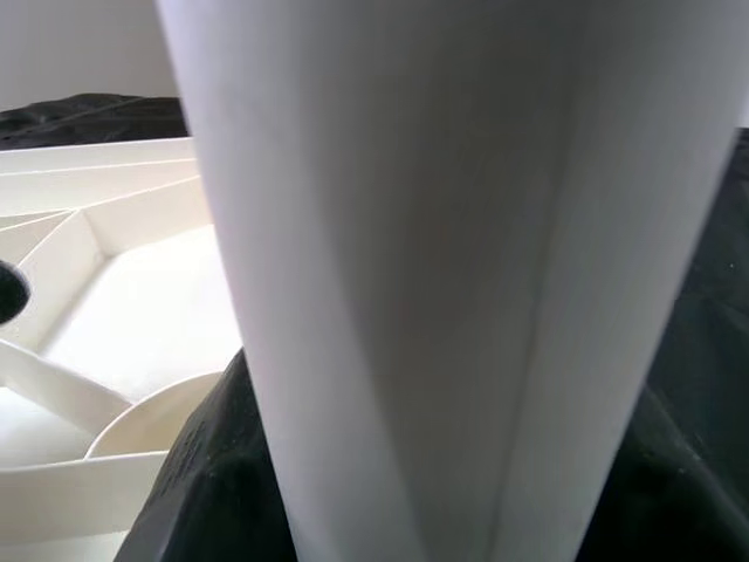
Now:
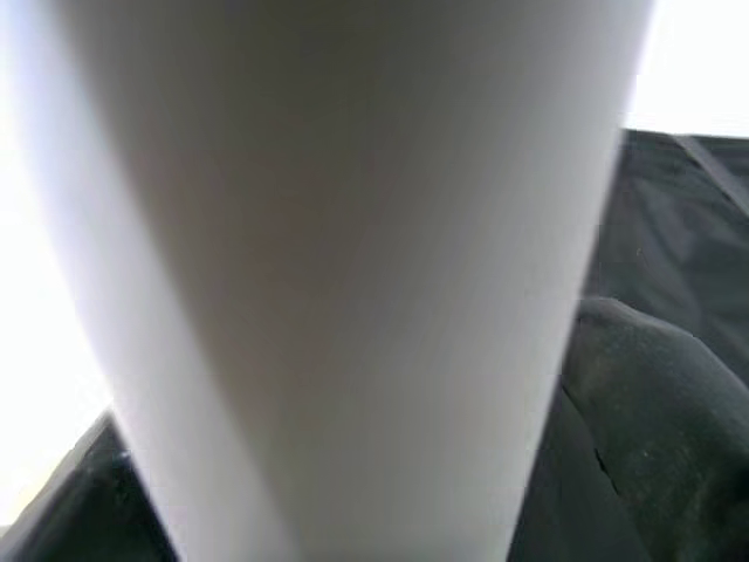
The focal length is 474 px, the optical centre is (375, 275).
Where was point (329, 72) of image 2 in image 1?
out of view
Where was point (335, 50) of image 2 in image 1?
out of view
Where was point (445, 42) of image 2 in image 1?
out of view
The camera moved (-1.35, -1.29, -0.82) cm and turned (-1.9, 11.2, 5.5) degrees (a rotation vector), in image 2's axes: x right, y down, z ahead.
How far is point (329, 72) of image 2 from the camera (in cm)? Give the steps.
Match in image 1: out of view, so can't triangulate
Depth by eye ≈ 5.1 cm
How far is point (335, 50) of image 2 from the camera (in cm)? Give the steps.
Match in image 1: out of view, so can't triangulate
Depth by eye ≈ 5.1 cm
